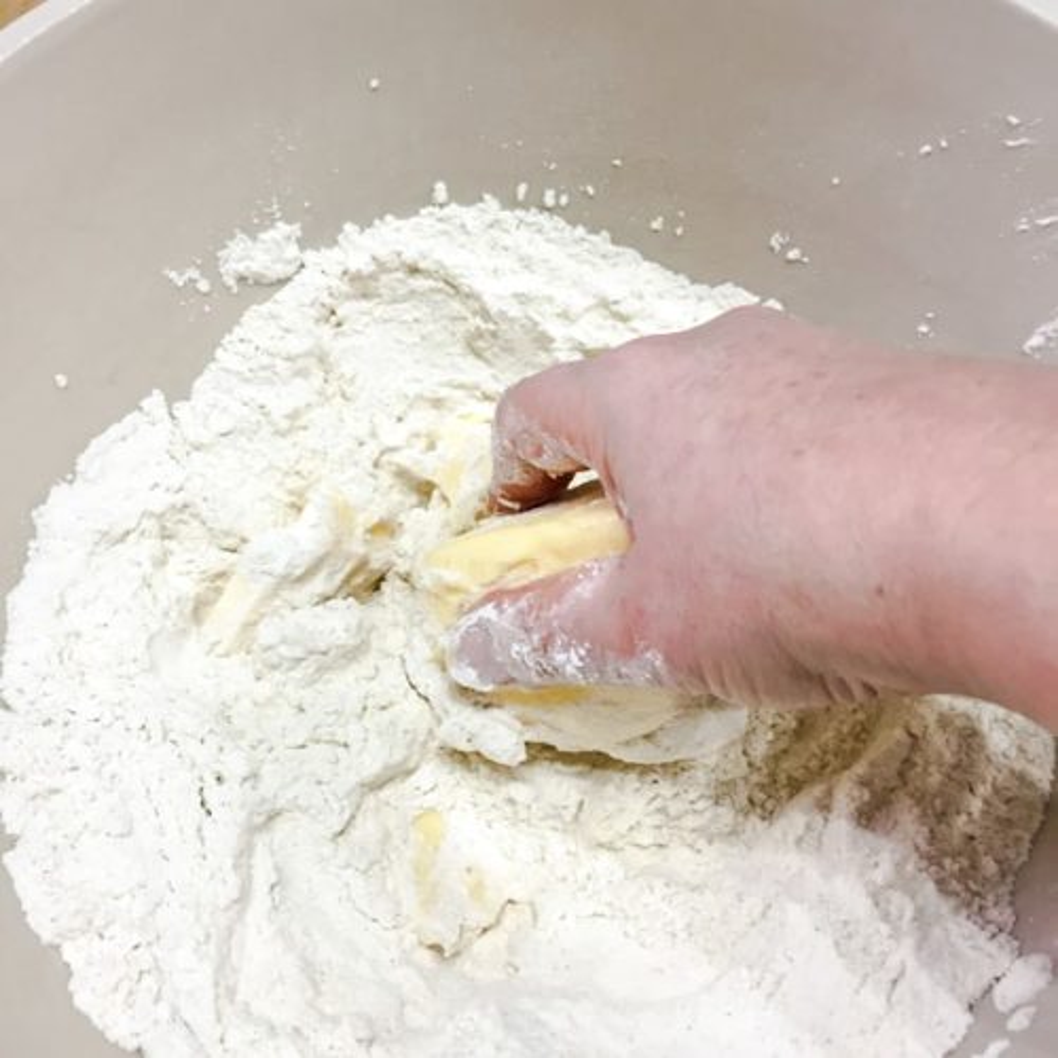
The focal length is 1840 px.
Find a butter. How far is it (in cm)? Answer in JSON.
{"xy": [523, 549], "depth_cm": 48.9}
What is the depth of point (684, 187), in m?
0.555
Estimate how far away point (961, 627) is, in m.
0.385
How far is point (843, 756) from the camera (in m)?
0.529
